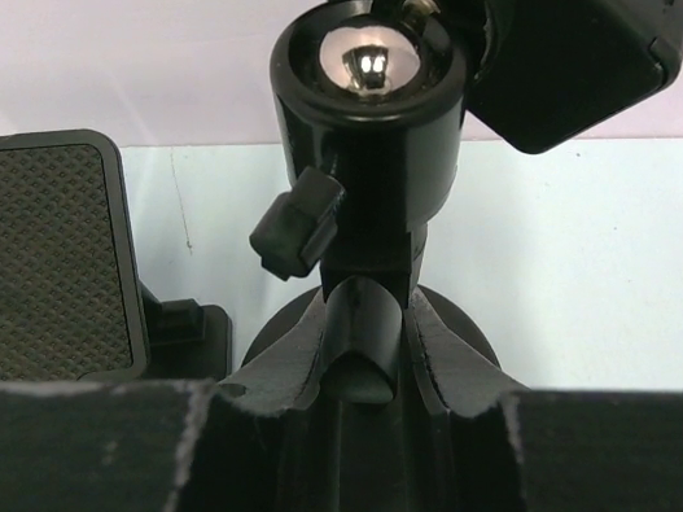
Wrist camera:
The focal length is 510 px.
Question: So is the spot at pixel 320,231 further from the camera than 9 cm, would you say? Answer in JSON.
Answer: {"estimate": false}

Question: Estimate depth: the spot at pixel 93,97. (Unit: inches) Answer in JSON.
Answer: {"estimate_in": 10.4}

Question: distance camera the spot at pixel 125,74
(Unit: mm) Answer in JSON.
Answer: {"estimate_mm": 251}

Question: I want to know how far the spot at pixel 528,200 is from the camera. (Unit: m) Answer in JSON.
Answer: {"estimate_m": 0.265}

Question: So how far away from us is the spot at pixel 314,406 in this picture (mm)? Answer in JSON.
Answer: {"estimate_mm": 77}

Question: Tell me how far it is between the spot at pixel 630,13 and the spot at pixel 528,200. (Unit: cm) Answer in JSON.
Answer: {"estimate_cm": 21.0}

